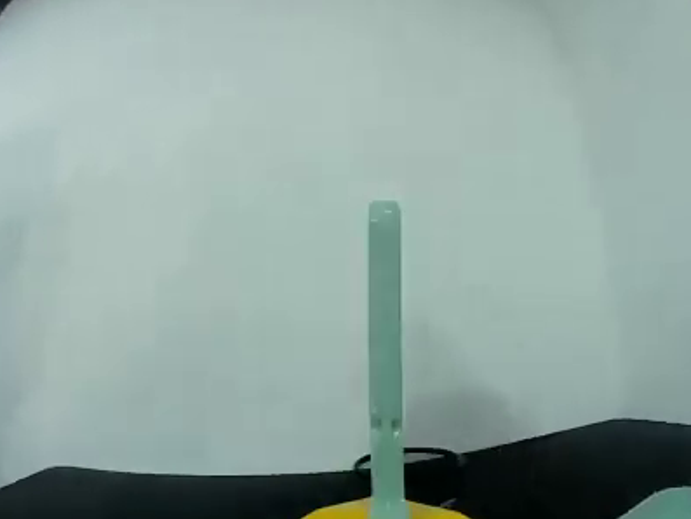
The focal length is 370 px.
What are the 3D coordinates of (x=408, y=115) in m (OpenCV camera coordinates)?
(0.117, -0.296, 0.703)

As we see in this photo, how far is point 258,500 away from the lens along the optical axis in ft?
1.27

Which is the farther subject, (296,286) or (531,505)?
(296,286)

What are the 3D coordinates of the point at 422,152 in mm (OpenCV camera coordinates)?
(142, -212, 686)

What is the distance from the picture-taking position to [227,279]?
0.58 meters

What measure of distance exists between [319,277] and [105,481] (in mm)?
493

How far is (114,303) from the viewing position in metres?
0.54

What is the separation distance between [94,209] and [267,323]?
40.8 centimetres

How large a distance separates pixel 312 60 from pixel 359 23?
17.9cm

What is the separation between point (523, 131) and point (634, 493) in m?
0.75

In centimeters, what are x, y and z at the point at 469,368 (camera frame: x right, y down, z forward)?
(21.6, 18.7, 59.8)

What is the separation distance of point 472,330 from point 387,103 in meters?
0.48

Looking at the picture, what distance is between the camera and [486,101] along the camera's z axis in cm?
74.8

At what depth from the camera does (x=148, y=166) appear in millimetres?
607

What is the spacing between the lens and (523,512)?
282mm

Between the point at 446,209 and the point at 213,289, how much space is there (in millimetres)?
432

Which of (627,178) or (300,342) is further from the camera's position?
(627,178)

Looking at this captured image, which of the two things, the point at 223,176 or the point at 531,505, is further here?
the point at 223,176

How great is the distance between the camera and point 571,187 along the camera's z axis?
0.73 meters

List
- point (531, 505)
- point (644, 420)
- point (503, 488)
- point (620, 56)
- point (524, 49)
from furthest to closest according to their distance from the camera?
point (524, 49), point (620, 56), point (644, 420), point (503, 488), point (531, 505)

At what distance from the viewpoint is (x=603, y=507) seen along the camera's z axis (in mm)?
242

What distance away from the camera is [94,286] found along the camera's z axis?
0.54 metres

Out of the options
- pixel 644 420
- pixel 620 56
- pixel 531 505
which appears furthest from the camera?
pixel 620 56
